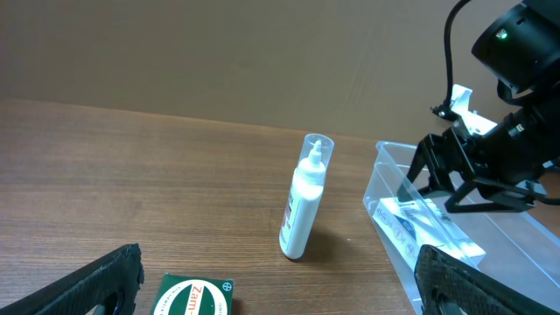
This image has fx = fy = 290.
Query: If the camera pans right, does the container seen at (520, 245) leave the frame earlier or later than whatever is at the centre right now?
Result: later
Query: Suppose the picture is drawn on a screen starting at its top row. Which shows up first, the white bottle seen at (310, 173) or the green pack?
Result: the white bottle
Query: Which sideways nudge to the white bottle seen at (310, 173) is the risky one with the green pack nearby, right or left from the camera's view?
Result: left
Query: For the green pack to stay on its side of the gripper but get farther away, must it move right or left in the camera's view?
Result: left
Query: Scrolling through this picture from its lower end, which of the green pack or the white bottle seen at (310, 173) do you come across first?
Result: the green pack
